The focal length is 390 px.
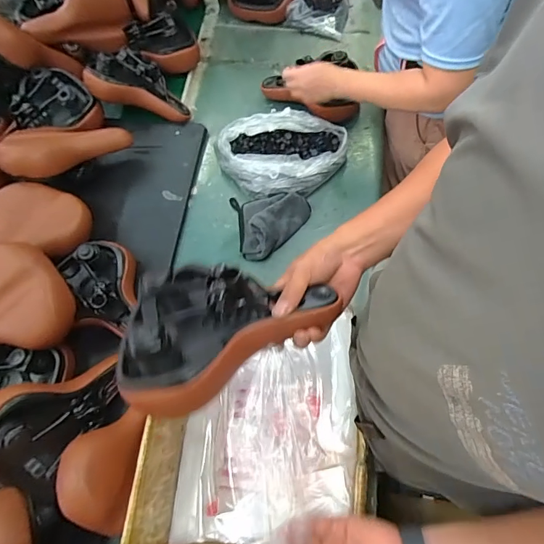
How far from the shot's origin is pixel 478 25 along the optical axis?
22.65 inches

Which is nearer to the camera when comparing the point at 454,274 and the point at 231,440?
the point at 454,274

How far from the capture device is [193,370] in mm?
399

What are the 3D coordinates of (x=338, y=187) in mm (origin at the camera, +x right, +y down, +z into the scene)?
(162, -199, 904)

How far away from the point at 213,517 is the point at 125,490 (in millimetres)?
147

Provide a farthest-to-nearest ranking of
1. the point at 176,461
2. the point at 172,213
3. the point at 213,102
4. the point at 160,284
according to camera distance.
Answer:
the point at 213,102 → the point at 172,213 → the point at 176,461 → the point at 160,284

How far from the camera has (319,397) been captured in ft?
2.42

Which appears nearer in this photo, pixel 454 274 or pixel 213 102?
pixel 454 274

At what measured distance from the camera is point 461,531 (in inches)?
14.10

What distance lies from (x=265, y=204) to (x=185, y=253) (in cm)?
20.7

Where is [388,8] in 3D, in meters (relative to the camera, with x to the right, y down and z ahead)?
(0.241, -0.536, 0.768)

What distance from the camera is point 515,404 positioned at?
0.21 m

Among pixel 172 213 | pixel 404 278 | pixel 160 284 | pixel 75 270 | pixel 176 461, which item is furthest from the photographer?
pixel 172 213

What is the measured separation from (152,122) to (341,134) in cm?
47.7

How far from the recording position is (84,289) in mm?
849

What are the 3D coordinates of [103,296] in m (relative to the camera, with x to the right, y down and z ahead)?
(-0.301, 0.045, 0.767)

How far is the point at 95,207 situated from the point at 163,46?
46.5cm

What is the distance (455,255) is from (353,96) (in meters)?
0.66

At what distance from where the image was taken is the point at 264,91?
102.3 centimetres

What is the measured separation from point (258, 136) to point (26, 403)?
684 millimetres

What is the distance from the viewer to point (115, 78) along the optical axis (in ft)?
3.24

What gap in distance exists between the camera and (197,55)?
110.8cm

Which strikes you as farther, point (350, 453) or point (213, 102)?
point (213, 102)
